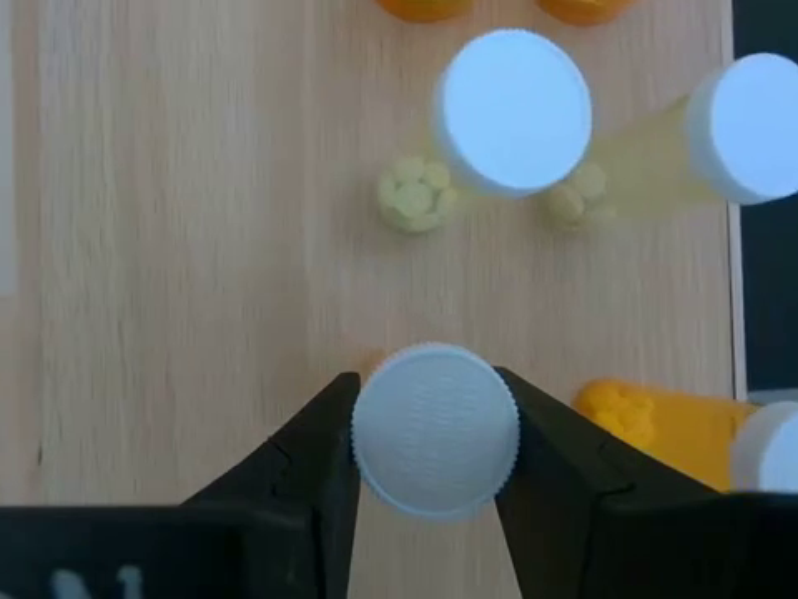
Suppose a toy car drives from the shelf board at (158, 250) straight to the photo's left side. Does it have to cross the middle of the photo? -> no
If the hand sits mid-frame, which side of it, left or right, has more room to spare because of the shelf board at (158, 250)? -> right
